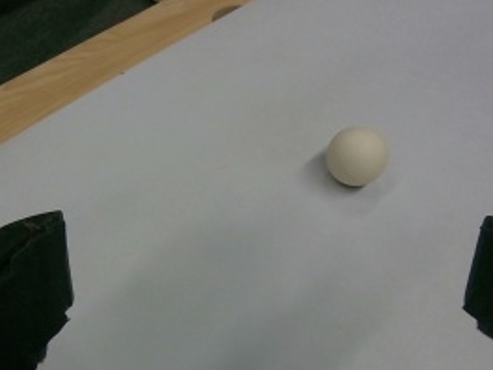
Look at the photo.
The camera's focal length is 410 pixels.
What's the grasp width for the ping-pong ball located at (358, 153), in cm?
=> 3.9 cm or so.
